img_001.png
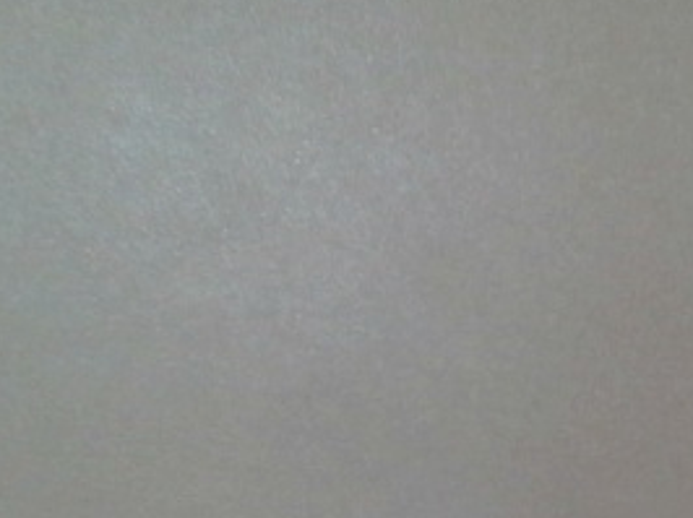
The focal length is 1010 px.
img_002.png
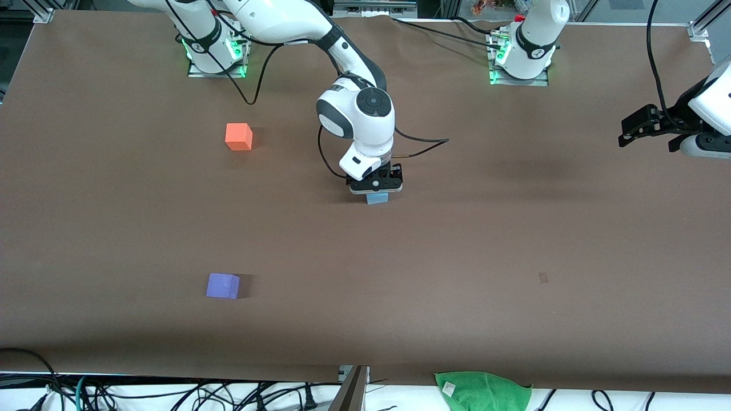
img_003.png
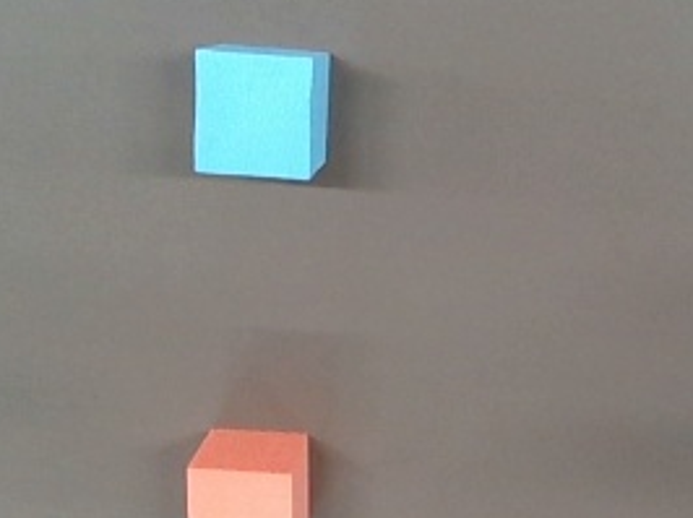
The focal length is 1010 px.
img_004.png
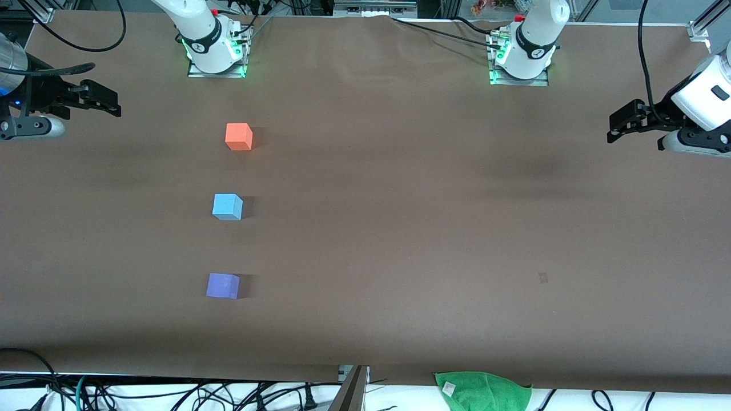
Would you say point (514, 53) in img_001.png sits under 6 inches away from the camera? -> no
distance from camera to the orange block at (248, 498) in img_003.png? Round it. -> ~23 inches
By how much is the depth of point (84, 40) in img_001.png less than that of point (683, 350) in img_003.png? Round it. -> 14 inches
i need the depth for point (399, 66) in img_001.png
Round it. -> ~9 inches
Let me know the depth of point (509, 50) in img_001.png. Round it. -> ~9 inches
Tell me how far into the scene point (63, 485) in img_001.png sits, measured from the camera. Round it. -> ~9 inches
